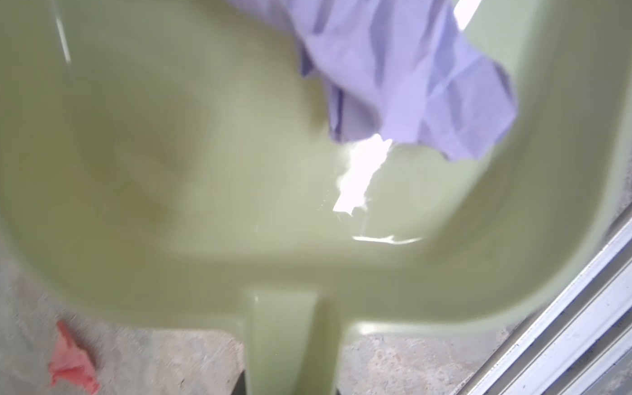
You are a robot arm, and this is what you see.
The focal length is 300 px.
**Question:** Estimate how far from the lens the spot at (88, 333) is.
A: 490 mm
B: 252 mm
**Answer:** B

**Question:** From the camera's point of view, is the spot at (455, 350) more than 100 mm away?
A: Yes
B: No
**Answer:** A

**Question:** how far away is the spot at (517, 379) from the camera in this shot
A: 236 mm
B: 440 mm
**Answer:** A

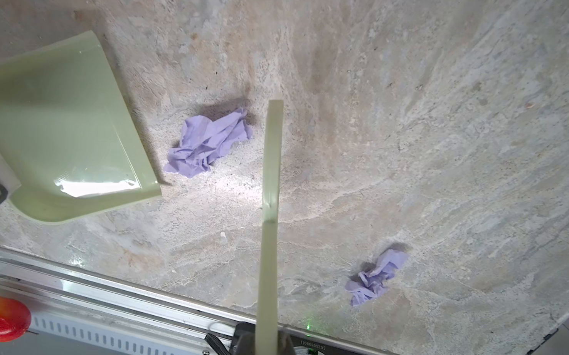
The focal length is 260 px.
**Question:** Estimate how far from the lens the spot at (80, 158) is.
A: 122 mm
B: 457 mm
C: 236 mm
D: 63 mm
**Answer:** C

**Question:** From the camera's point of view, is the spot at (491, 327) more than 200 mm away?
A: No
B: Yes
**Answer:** B

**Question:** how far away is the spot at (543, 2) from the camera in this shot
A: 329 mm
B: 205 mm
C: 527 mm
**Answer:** B

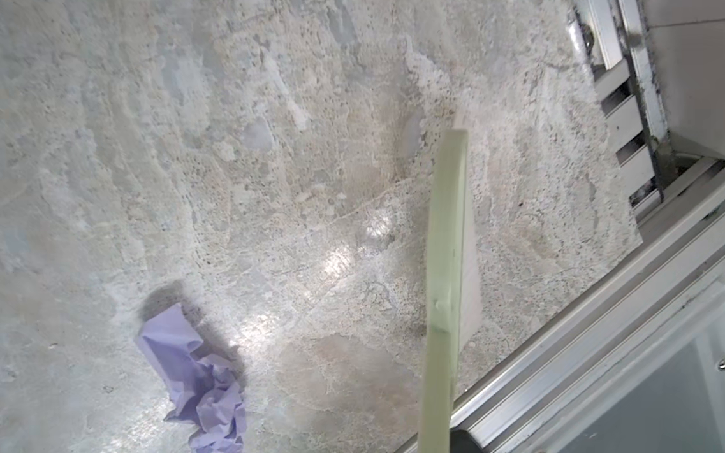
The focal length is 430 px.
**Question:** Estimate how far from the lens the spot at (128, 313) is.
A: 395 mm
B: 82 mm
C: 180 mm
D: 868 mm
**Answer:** C

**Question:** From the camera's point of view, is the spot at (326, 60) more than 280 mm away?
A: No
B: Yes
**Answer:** A

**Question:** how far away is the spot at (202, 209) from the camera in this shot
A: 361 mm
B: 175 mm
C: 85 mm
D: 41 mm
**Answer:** B

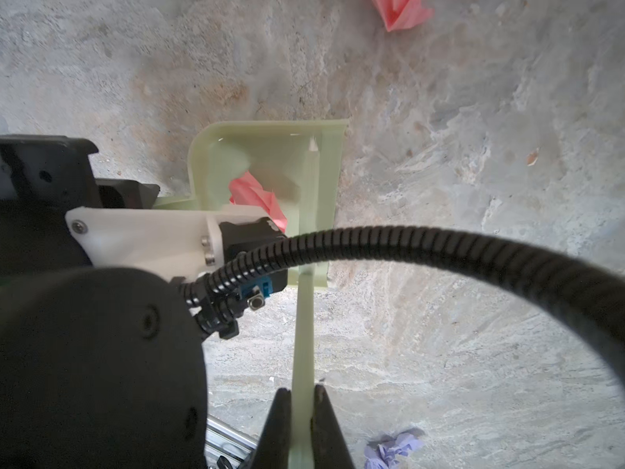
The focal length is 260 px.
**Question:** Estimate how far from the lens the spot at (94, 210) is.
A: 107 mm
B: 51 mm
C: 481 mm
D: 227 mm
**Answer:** A

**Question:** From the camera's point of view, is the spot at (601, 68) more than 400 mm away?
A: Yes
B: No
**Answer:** B

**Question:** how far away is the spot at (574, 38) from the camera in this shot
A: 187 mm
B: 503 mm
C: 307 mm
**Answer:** A

